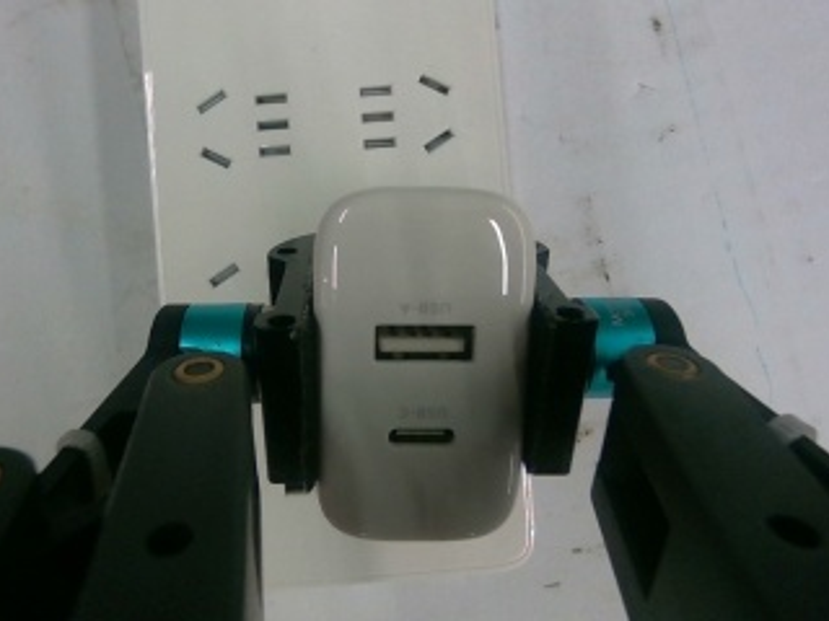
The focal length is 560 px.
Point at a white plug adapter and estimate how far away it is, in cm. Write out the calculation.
Pixel: (423, 267)
Opposite edges: (424, 190), (424, 539)
Size in pixels = 539 − 190 = 349 px
True size ≈ 6.0 cm
Distance = focal length × true size ÷ size in pixels = 560 × 6.0 ÷ 349 = 9.6 cm
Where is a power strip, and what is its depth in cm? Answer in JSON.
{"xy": [322, 99], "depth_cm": 13.4}
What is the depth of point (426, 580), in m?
0.165
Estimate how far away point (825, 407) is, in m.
0.164
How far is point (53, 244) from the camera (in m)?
0.164
